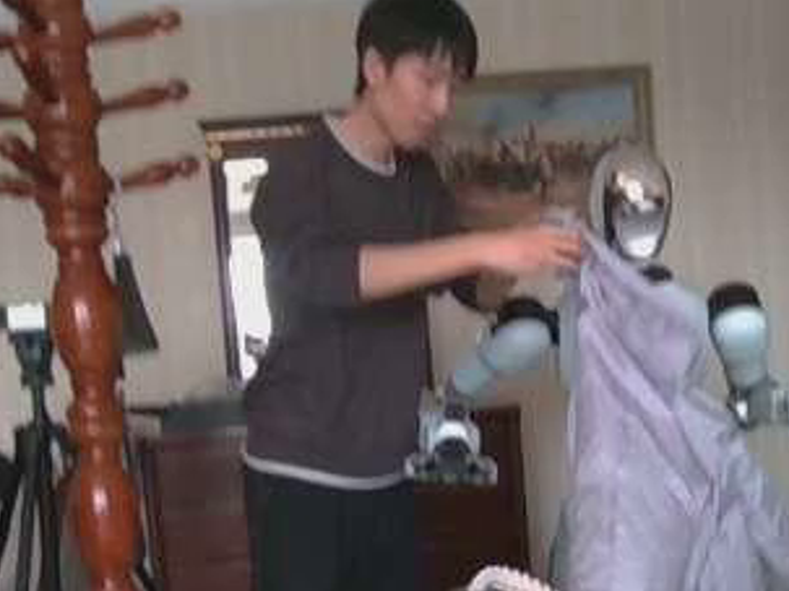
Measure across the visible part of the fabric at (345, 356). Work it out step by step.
Real size ≈ 53.4 cm
Edges: (339, 478), (357, 163)
Size in the image = √((357 − 339)² + (478 − 163)²) = 316 px
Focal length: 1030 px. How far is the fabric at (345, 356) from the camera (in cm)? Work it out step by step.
Distance = focal length × real size ÷ size in the image = 1030 × 53.4 ÷ 316 = 174.1 cm
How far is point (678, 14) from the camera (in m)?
3.60
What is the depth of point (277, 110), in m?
3.54
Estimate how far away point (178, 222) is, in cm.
348.1
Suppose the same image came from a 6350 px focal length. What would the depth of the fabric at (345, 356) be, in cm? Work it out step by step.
Distance = focal length × real size ÷ size in the image = 6350 × 53.4 ÷ 316 = 1073.1 cm
